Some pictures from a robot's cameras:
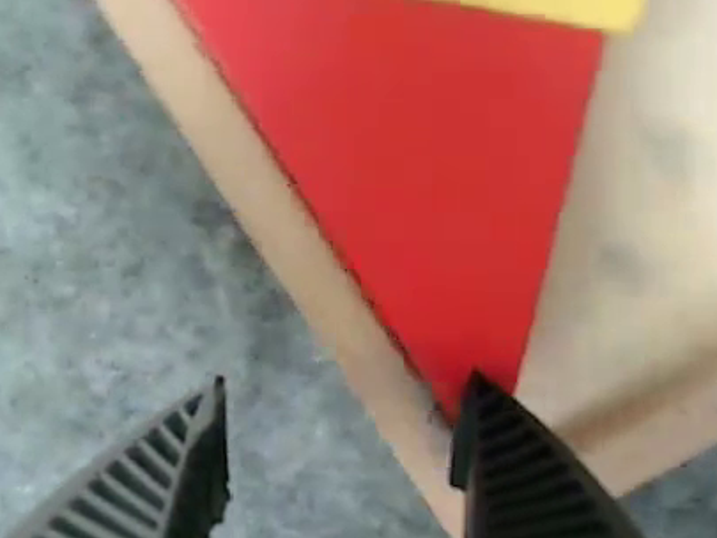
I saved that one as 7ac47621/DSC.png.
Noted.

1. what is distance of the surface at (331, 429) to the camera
0.142 m
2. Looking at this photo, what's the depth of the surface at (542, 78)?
0.116 m
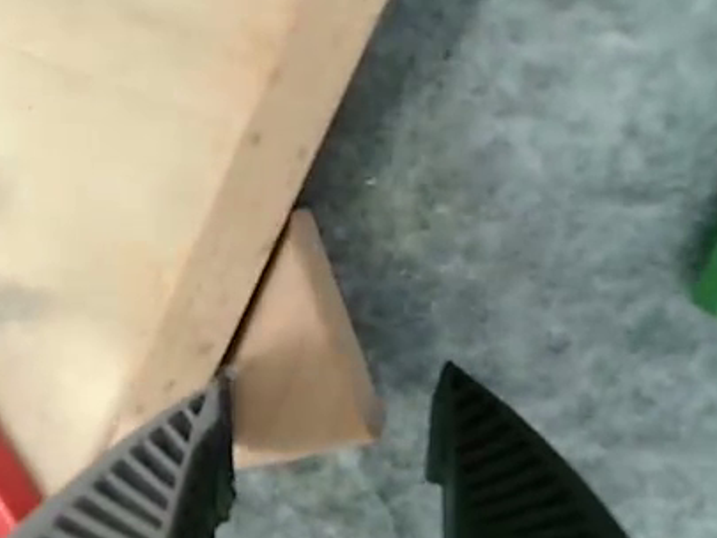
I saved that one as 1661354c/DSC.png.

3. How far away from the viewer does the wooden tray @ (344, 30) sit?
0.101 m
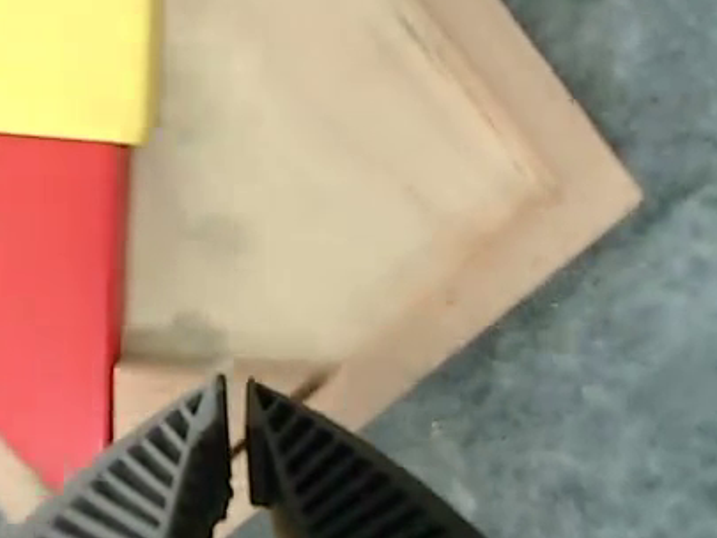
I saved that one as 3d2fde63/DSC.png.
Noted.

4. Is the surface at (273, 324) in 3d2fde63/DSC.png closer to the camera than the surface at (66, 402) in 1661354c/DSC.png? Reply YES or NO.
NO
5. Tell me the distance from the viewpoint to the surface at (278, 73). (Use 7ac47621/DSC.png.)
0.118 m
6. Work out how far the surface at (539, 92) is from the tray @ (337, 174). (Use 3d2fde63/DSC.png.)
0.036 m
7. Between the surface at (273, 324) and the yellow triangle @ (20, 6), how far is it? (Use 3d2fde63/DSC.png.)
0.067 m
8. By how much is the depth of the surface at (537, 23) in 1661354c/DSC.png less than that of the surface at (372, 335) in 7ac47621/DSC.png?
0.021 m
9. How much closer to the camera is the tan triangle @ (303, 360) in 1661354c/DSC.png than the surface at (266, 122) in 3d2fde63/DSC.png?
0.026 m
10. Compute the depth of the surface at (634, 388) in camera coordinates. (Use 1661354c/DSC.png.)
0.127 m
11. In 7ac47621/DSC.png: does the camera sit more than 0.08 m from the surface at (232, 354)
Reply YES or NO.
YES
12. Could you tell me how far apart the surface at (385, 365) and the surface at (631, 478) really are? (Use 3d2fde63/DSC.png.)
0.053 m
